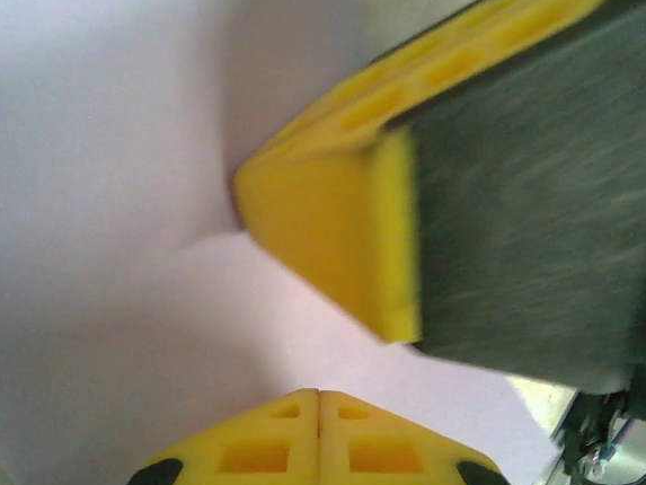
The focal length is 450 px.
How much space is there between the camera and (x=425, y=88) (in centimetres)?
6.3

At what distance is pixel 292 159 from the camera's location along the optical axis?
0.066 metres

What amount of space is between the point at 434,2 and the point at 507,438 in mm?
196

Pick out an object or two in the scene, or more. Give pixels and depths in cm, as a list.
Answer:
- paper sheet (97, 203): 6.7 cm

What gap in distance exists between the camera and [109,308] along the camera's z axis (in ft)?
0.233

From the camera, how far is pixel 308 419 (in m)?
0.077

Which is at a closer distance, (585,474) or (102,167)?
(102,167)

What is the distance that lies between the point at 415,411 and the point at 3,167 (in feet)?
0.433

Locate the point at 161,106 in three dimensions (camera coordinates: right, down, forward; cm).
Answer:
(-2.6, -2.2, 7.2)

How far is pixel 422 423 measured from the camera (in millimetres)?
150

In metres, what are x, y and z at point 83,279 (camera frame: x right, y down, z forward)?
(-0.037, 0.006, 0.068)

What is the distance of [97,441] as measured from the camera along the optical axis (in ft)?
0.239

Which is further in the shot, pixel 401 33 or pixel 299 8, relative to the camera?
pixel 401 33

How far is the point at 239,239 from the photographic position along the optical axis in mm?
87

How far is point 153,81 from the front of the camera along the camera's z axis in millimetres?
70

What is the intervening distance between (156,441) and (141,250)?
1.43 inches

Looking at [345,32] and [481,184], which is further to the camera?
[345,32]
